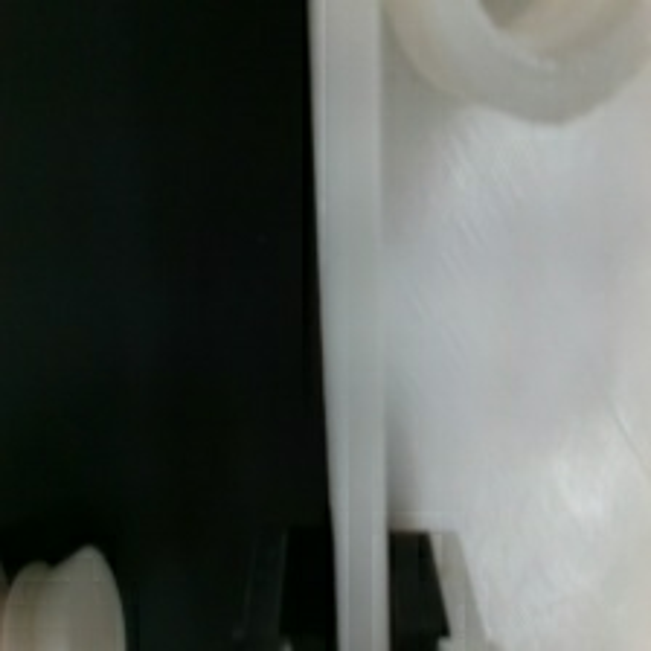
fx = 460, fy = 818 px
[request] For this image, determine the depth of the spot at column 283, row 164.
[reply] Approx. 98 mm.
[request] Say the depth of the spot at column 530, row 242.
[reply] Approx. 109 mm.
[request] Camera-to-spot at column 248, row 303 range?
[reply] Approx. 102 mm.
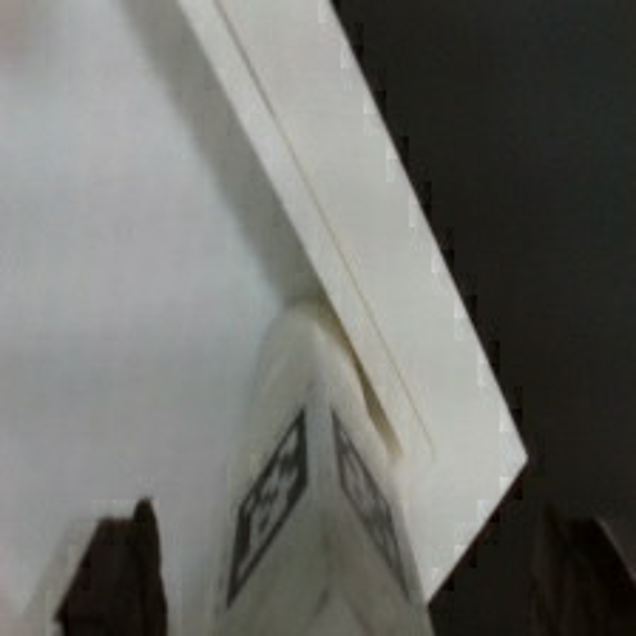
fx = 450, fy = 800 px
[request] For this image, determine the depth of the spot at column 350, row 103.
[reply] Approx. 113 mm.
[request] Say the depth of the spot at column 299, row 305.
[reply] Approx. 142 mm.
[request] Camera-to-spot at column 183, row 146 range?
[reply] Approx. 137 mm.
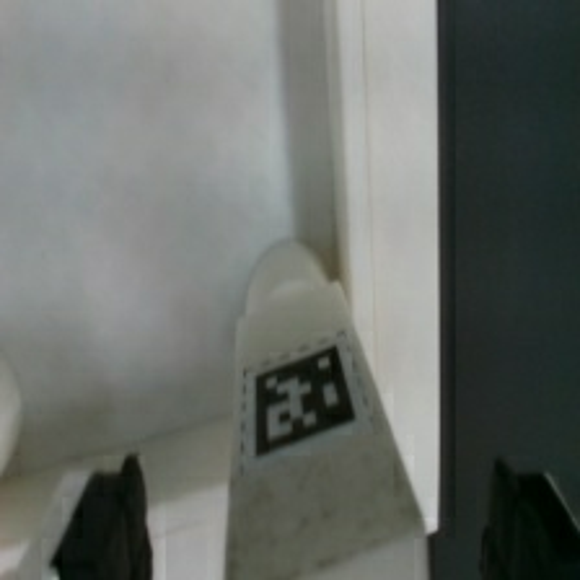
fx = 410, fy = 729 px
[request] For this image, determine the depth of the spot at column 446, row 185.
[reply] Approx. 155 mm.
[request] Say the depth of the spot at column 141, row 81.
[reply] Approx. 134 mm.
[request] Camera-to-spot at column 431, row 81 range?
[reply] Approx. 117 mm.
